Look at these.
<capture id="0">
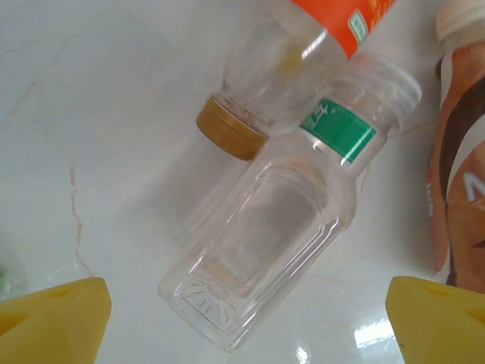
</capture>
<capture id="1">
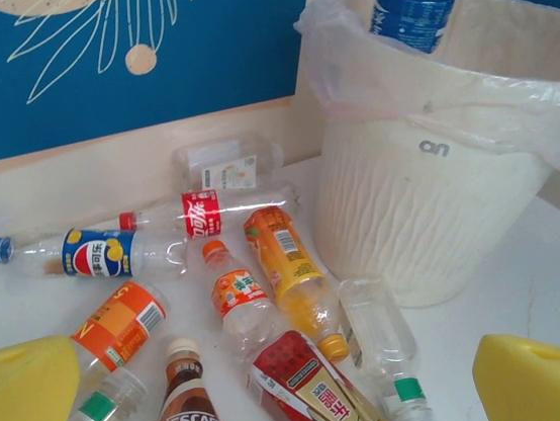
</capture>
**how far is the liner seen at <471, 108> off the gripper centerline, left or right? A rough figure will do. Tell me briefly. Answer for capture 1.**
About 0.15 m right, I think.

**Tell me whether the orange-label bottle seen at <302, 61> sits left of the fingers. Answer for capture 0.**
No.

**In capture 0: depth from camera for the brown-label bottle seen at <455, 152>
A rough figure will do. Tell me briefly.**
It's roughly 0.14 m from the lens.

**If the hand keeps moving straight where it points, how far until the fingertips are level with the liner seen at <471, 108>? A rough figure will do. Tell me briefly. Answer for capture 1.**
0.23 m along the approach axis.

